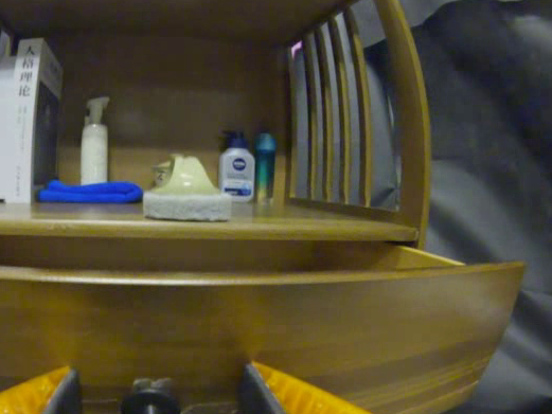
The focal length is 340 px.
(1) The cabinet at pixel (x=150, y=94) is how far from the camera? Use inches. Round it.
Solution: around 21 inches
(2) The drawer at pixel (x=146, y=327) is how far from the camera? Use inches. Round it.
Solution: around 5 inches
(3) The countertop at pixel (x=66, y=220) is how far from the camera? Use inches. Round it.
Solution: around 9 inches
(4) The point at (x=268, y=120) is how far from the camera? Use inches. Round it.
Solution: around 25 inches
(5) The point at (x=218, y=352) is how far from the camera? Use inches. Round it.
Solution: around 6 inches
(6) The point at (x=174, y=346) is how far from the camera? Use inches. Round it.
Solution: around 5 inches
